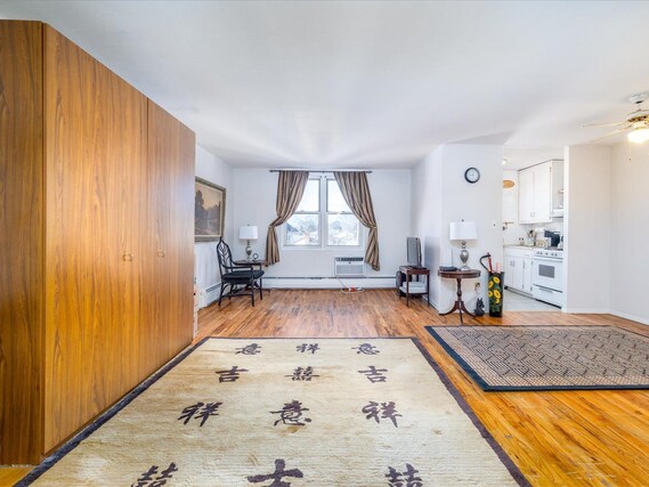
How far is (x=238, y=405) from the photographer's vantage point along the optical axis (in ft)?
6.67

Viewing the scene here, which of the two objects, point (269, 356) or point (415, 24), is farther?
point (269, 356)

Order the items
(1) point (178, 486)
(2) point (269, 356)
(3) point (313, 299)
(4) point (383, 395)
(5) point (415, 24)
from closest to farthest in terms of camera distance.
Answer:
(1) point (178, 486) < (5) point (415, 24) < (4) point (383, 395) < (2) point (269, 356) < (3) point (313, 299)

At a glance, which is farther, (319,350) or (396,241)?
(396,241)

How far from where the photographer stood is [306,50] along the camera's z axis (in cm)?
209

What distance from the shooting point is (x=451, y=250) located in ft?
14.2

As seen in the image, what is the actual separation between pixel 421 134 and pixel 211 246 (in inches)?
153

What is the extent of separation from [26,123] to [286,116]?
226 cm

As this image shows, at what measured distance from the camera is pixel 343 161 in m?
5.45

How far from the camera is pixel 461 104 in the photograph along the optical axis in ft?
9.49

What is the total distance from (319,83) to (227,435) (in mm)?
2685

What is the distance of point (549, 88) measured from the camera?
251 cm

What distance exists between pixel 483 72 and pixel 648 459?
2688mm

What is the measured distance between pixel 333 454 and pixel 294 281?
4.81 metres

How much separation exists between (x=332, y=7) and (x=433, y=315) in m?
3.87

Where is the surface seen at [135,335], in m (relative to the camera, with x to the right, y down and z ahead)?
(-1.39, 0.68, 2.25)

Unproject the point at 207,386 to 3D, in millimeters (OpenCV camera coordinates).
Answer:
(-893, 1092, 2306)

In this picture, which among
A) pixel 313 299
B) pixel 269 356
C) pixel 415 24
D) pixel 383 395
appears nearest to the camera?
pixel 415 24

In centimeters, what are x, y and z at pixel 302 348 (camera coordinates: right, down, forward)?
(-21, 108, 306)

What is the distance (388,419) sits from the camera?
184 cm

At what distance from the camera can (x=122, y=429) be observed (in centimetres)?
181

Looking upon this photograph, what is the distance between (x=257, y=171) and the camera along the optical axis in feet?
20.7

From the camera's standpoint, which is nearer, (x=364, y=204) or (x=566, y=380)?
(x=566, y=380)
